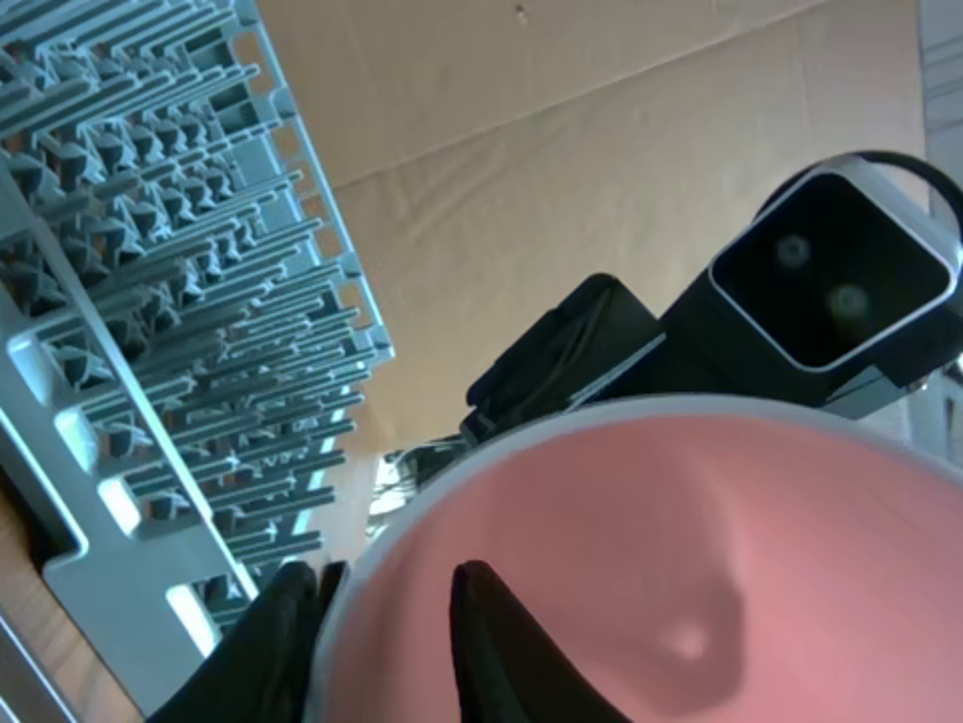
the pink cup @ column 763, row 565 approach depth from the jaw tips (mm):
22
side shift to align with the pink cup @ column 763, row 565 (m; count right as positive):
0.072
